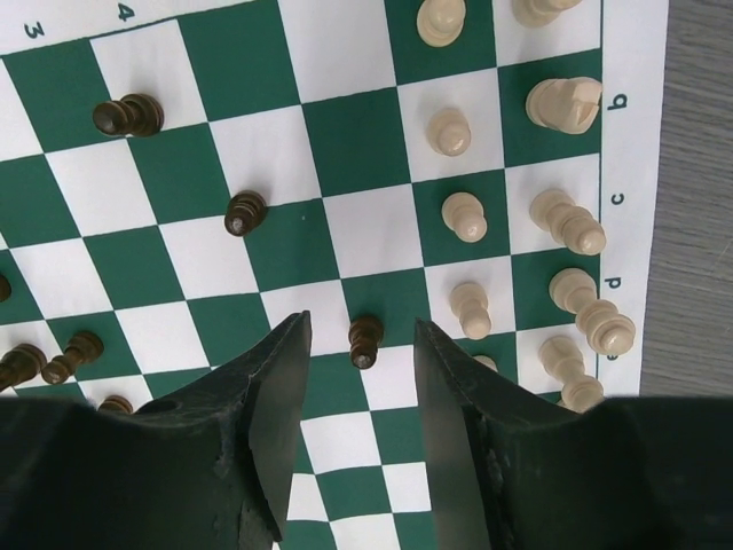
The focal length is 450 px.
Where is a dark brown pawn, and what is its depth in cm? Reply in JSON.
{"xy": [135, 115], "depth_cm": 16.0}
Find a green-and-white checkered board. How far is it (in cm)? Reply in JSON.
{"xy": [301, 102], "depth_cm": 17.1}
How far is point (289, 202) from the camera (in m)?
0.186
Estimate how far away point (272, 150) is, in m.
0.178
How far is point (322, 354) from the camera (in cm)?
21.4
